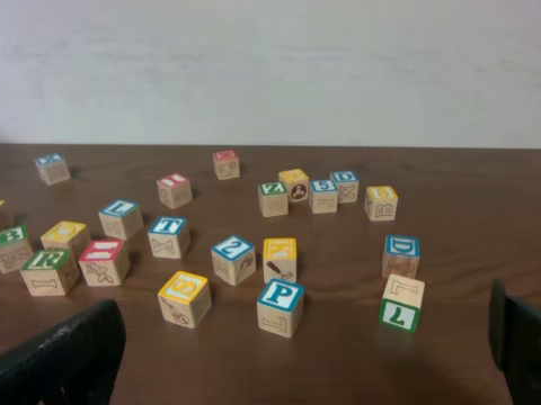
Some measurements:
range to the point at (123, 155) (cm) ... 60
the point at (406, 169)-the point at (346, 352) closer to camera ... point at (346, 352)
Euclidean the point at (459, 259)–the point at (346, 352) (cm) ... 17
